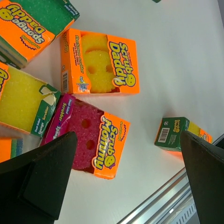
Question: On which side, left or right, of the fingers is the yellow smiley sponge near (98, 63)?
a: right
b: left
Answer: b

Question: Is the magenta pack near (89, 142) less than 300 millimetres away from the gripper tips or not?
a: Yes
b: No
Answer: a

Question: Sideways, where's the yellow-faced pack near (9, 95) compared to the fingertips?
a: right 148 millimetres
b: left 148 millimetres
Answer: b

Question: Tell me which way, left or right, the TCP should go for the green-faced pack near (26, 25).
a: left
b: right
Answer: a

